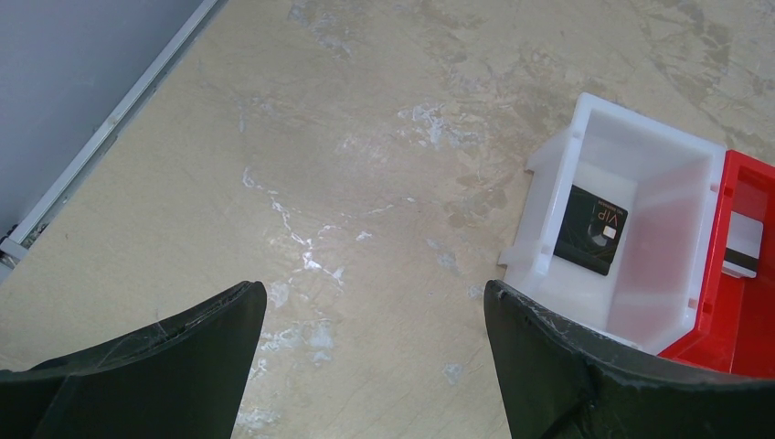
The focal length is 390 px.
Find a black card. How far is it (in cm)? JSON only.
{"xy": [596, 228], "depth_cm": 34.8}
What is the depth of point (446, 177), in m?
0.348
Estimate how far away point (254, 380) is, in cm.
30.4
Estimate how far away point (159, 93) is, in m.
0.333
